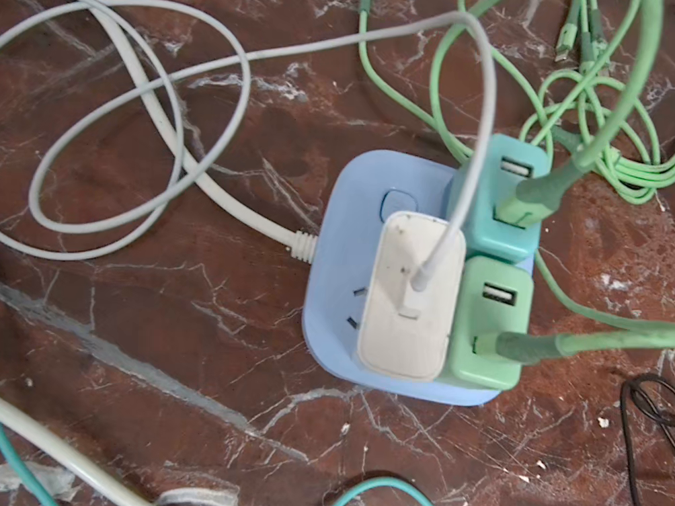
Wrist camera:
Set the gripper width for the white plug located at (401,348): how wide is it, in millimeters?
26
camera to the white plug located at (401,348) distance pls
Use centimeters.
13.1
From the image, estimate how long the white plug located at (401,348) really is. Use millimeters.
46
